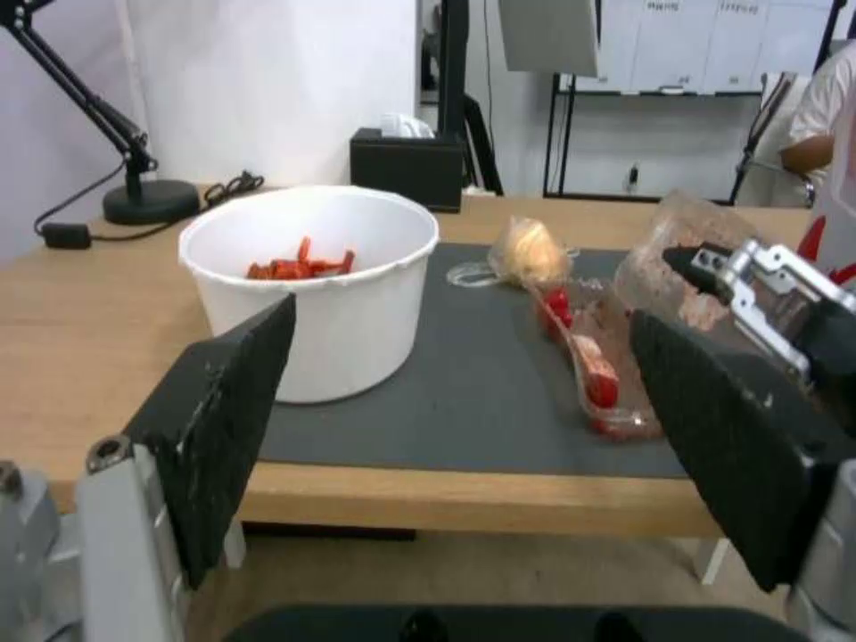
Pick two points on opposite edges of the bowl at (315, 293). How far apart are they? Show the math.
Real span ~ 17.9 cm
Endpoints: (202, 302), (424, 285)
Span in the image = sqrt((424 - 202)**2 + (302 - 285)**2) = 223 px
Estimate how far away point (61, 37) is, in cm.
77.6
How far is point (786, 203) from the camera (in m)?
1.827
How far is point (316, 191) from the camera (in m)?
0.496
